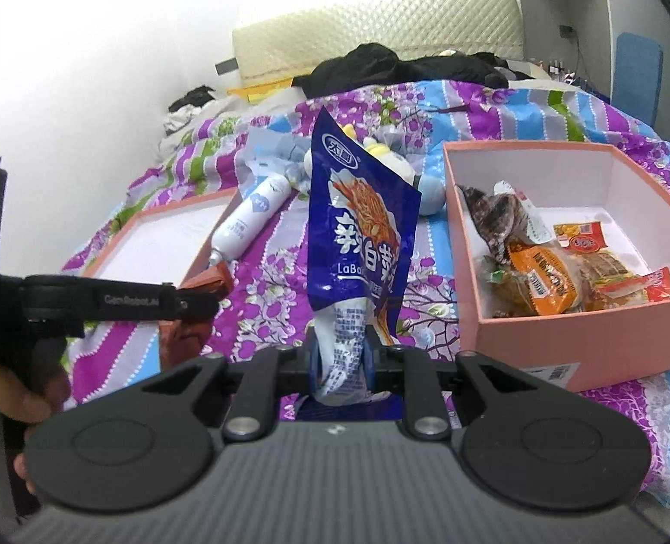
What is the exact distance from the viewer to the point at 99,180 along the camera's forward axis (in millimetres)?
1234

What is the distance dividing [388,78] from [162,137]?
5.102 feet

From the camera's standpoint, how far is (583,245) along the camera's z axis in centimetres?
35.4

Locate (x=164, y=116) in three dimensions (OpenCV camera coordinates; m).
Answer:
(-1.113, -0.996, 1.687)

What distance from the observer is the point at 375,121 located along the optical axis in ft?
2.186

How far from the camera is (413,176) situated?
460 mm

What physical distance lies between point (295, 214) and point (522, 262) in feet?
1.311

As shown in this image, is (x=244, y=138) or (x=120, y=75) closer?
(x=244, y=138)

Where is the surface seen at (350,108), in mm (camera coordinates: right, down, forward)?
(37, -389, 695)

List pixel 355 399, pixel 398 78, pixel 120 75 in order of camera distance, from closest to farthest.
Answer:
pixel 355 399, pixel 398 78, pixel 120 75

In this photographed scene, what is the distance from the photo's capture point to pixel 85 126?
108.3 centimetres

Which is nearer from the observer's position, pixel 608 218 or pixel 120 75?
pixel 608 218

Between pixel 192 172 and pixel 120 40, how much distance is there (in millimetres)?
1382

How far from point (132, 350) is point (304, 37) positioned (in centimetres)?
194.1

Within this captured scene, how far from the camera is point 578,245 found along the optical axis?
0.355m

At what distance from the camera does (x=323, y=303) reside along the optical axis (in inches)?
5.04

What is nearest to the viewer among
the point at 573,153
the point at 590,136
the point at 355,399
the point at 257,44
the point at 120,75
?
the point at 355,399

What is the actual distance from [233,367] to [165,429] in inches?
1.52

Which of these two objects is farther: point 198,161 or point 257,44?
point 257,44

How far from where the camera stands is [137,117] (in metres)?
1.448

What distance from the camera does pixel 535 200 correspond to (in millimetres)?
444

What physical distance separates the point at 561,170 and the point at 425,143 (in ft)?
1.083

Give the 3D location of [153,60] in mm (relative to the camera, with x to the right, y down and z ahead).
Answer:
(-1182, -1347, 1481)
